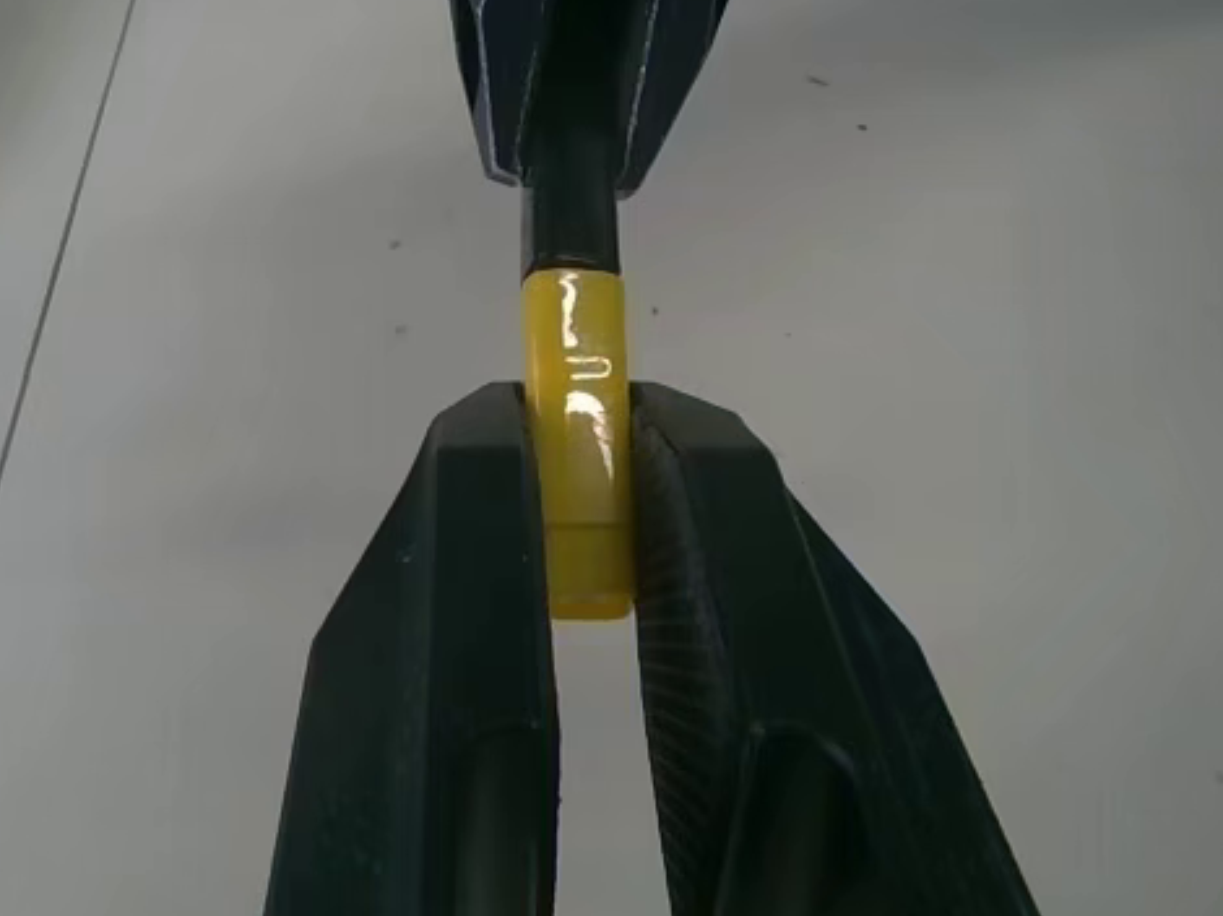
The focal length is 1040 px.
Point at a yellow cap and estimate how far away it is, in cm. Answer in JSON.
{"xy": [581, 451], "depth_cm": 9.7}
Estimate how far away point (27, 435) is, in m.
0.254
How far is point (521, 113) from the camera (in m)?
0.113
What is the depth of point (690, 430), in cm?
8.5
